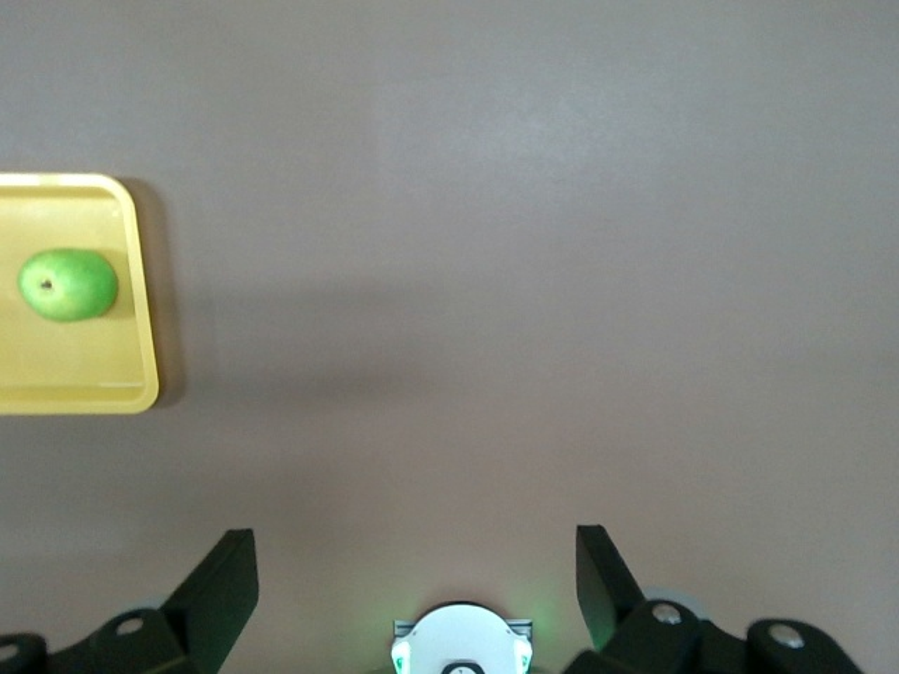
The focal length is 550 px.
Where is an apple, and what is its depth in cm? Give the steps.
Location: (66, 284)
Edges: (68, 249), (68, 322)
Size in the image = 322 - 249 = 73 px
Real size ≈ 7.6 cm
Depth = focal length * real size / size in the image = 550 * 7.6 / 73 = 57.3 cm
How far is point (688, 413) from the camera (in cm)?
65.7
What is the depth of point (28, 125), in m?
0.571
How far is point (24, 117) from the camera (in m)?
0.569
